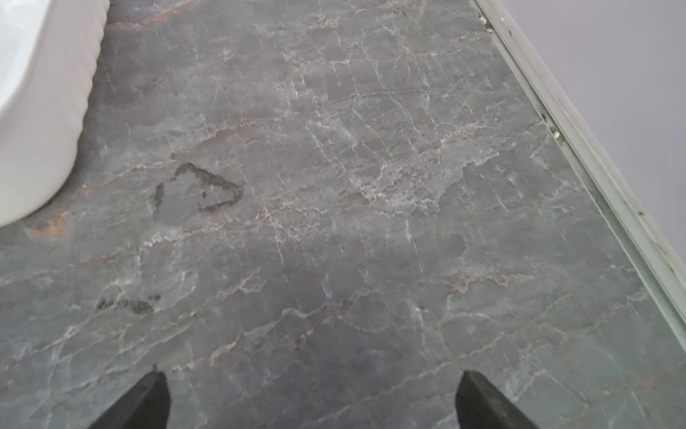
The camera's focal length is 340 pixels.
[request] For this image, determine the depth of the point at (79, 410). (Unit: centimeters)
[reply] 13.6 cm
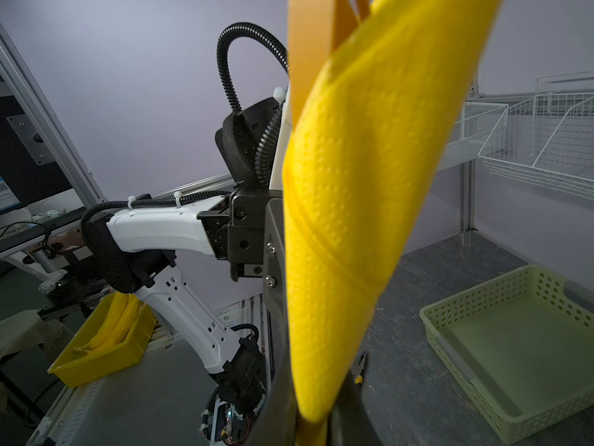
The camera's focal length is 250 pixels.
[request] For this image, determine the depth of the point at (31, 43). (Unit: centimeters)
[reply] 53.1 cm
